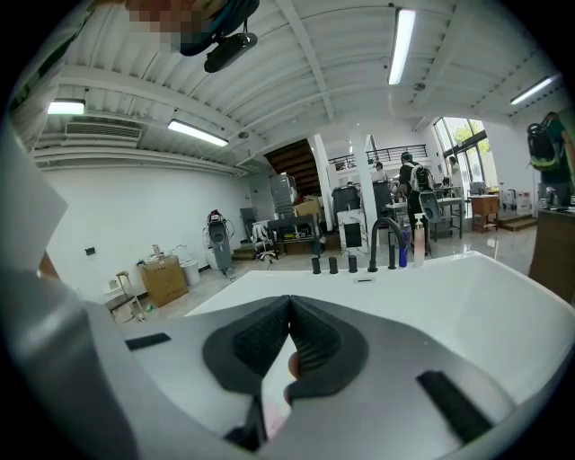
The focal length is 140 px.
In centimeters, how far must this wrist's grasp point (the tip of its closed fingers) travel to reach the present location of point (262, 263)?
295.6

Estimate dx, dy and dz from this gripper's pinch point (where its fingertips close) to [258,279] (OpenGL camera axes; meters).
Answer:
(-0.204, -0.269, -0.730)

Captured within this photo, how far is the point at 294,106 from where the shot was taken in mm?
2030

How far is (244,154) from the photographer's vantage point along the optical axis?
132.34 inches

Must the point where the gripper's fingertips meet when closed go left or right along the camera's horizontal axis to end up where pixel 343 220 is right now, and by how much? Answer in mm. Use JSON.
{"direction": "right", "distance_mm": 923}

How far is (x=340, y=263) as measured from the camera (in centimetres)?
217.2

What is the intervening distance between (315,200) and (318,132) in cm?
160.7

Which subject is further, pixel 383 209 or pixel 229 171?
pixel 229 171

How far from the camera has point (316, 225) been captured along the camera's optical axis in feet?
8.961

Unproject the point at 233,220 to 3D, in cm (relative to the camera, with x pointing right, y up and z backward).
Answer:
(-181.9, 30.5, -407.7)

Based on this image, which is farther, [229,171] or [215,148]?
[229,171]

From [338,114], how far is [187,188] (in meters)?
3.884

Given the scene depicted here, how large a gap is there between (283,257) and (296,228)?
0.742 m

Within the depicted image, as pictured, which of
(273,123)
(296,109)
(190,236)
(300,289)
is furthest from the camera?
(190,236)

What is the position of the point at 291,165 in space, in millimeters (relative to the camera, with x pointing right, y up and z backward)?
(19, 1985, -3940)

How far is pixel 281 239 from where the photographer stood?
323.8 centimetres

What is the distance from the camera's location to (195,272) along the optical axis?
227.9 cm

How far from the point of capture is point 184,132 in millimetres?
1554

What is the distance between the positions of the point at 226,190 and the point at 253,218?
1311 millimetres

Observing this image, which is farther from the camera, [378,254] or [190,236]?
[190,236]

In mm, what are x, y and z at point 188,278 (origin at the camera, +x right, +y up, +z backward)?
(-1958, -913, -2150)

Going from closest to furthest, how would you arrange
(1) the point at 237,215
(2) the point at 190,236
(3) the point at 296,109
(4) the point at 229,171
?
1. (3) the point at 296,109
2. (2) the point at 190,236
3. (4) the point at 229,171
4. (1) the point at 237,215

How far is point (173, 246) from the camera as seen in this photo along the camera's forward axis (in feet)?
7.928

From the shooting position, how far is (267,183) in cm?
476.6

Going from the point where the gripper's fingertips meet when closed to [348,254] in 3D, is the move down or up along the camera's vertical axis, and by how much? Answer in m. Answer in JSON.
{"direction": "down", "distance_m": 0.384}

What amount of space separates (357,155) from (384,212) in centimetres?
133.3

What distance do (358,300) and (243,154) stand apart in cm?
401.2
